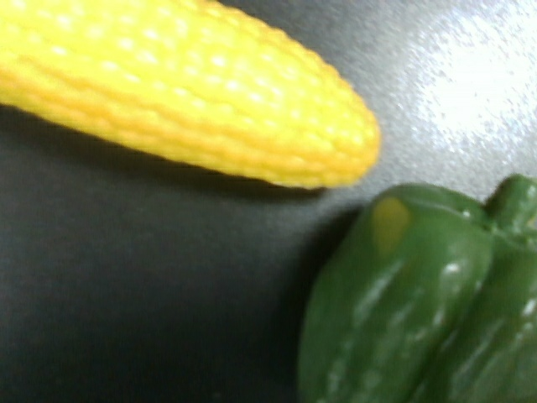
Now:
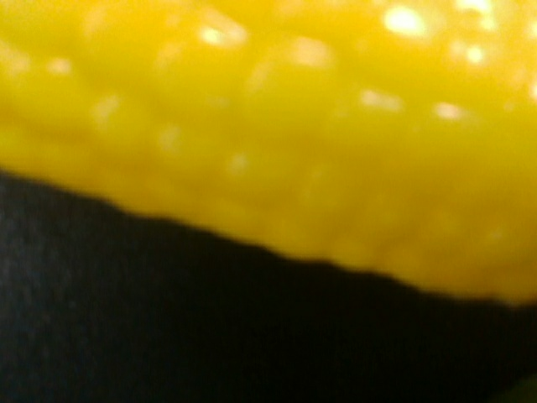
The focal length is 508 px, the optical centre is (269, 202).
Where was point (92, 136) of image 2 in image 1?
[158, 132]
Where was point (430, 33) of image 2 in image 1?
[257, 99]
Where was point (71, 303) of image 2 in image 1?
[138, 209]
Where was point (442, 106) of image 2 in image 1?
[263, 119]
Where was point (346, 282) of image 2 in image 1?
[260, 195]
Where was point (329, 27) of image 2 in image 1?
[227, 98]
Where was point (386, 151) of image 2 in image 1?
[248, 133]
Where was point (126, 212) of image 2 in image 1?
[161, 168]
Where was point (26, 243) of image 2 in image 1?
[117, 183]
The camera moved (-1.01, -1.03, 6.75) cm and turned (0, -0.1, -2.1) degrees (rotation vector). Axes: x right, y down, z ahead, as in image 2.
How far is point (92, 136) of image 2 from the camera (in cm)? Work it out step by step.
Match in image 1: (158, 132)
Lens distortion: small
Corrected for the turn = (158, 132) rotated by (0, 0.1, 2.1) degrees = (162, 128)
Shift in x = 162 - 92 = 70 px
Pixels from centre = 162 - 269 = -107 px
Depth = (focal length * move right - pixels from centre * move ahead) / shift = (508 * (-1.01) - (-107) * 6.75) / 70 = (-513.08 - (-722.25)) / 70 = 209.17 / 70 = 3.0 cm
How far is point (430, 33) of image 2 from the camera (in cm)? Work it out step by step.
Match in image 1: (257, 99)
Lens distortion: small
Corrected for the turn = (257, 99) rotated by (0, 0.1, 2.1) degrees = (262, 99)
Shift in x = 262 - 430 = -168 px
Pixels from centre = 262 - 269 = -7 px
Depth = (focal length * move right - pixels from centre * move ahead) / shift = (508 * (-1.01) - (-7) * 6.75) / (-168) = (-513.08 - (-47.25)) / (-168) = -465.83 / (-168) = 2.8 cm
